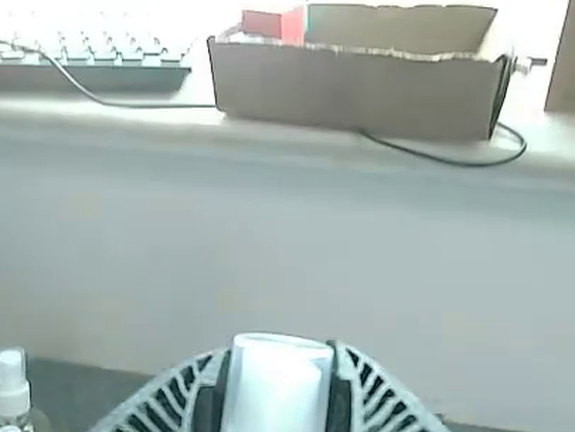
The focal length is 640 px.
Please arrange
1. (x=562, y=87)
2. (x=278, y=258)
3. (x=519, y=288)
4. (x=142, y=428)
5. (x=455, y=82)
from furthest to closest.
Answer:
(x=278, y=258)
(x=519, y=288)
(x=562, y=87)
(x=455, y=82)
(x=142, y=428)

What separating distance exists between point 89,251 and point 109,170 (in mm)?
86

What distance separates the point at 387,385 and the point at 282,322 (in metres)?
0.425

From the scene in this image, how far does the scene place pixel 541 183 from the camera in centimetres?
40.5

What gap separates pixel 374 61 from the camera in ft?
1.278

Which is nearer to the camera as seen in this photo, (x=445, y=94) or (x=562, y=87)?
(x=445, y=94)

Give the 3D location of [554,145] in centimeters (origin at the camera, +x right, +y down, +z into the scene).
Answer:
(17.2, -4.6, 41.2)

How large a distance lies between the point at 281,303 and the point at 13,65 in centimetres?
27.4

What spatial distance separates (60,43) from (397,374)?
0.387 metres

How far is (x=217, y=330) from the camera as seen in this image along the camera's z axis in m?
0.558

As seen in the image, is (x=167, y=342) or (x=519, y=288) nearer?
(x=519, y=288)

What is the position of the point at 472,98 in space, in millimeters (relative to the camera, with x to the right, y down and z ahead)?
(111, -71, 387)

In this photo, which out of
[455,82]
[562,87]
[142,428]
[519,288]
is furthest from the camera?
[519,288]

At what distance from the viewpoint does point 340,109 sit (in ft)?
1.351

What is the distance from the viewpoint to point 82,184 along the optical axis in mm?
527

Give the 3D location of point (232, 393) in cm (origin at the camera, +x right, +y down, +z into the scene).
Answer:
(-1.1, 3.4, 12.2)

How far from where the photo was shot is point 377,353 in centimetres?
52.3

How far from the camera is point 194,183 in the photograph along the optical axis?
497 millimetres

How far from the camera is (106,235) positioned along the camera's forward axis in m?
0.544

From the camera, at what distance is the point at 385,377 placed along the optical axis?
118mm

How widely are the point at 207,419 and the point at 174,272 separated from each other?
1.423ft

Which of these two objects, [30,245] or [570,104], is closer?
[570,104]

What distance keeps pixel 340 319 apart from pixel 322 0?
26.3 cm
